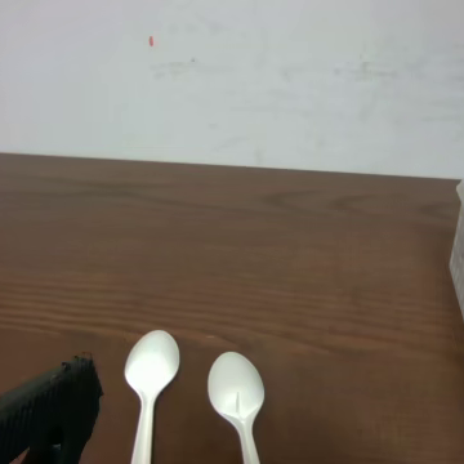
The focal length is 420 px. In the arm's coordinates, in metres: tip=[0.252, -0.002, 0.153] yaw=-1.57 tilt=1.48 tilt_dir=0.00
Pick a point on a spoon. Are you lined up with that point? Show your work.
Spoon: pixel (233, 380)
Spot straight below the gripper: below the picture
Gap right in the picture ≈ -0.031 m
Gap up in the picture ≈ 0.131 m
Picture right, in the arm's axes = (cos(yaw), sin(yaw)) = (cos(-1.57), sin(-1.57)) = (0.001, -1.000)
Picture up, in the arm's axes = (-sin(yaw), cos(yaw)) = (1.000, 0.001)
Move = gap right × picture right + gap up × picture up = -0.031 × (0.001, -1.000) + 0.131 × (1.000, 0.001) = (0.131, 0.031) m
New position = tip + move = (0.252, -0.002) + (0.131, 0.031) = (0.383, 0.029) m
Distance to move = √(0.131² + 0.031²) = 0.135 m
Lined up (within 0.02 m)? 0.135 ≥ 0.02, so no
